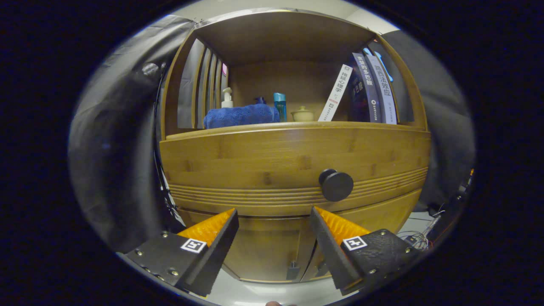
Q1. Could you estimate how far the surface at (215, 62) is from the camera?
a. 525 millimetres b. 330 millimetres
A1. b. 330 millimetres

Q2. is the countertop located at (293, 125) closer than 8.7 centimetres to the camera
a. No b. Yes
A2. a. No

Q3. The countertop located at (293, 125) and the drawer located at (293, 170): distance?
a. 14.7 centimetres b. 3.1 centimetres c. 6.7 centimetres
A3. c. 6.7 centimetres

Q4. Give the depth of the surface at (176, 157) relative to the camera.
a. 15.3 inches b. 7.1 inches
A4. b. 7.1 inches

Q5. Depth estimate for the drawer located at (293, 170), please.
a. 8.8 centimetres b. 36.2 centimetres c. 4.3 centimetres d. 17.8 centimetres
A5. d. 17.8 centimetres

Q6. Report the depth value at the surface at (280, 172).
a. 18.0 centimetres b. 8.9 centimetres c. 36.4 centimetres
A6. a. 18.0 centimetres

